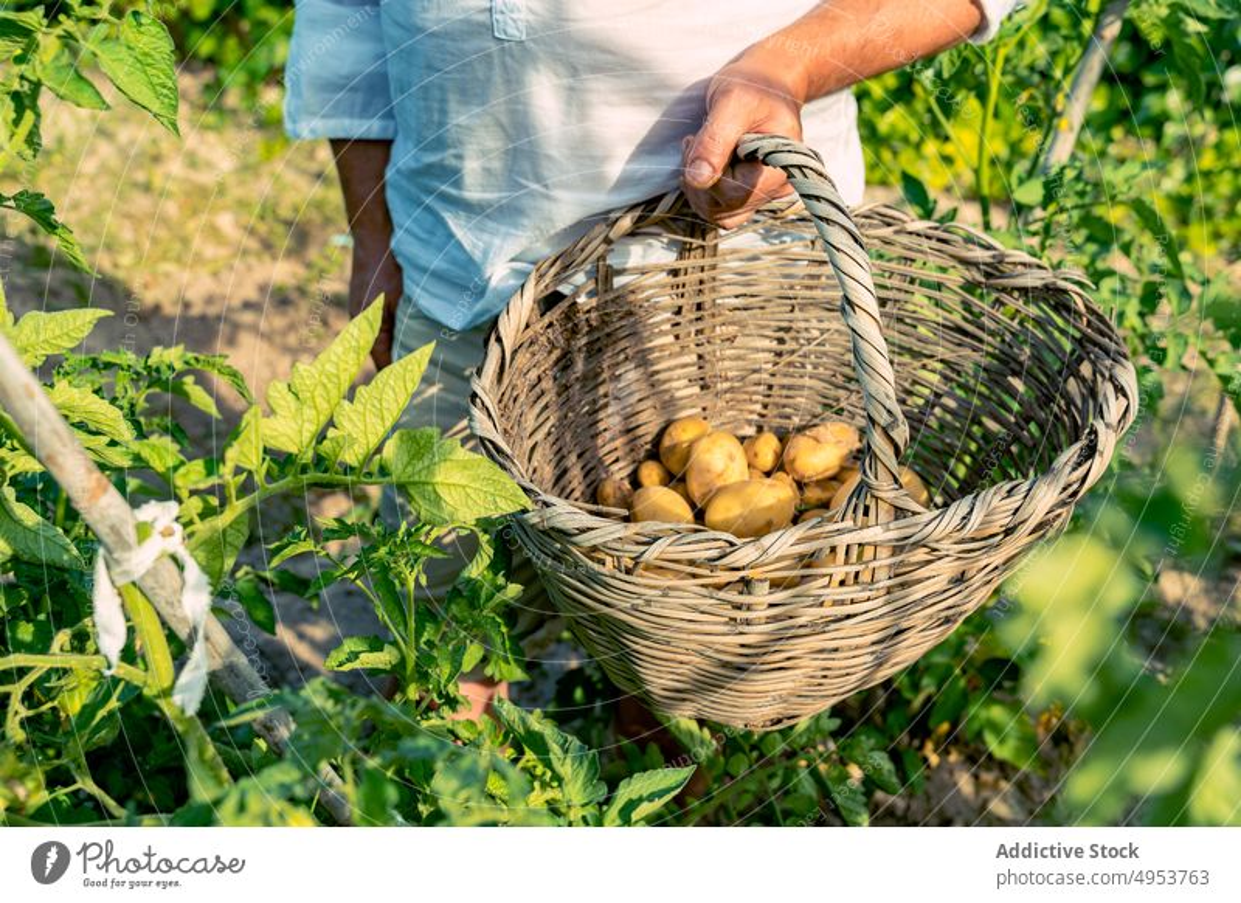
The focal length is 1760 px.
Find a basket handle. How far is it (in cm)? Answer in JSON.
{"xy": [852, 307], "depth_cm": 112.9}
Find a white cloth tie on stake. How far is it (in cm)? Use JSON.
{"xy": [134, 570], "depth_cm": 96.5}
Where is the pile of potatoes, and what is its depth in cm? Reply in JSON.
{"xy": [745, 477], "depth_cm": 138.8}
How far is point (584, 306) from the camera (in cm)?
140.0
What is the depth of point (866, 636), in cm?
117.4
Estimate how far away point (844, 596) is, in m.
1.131
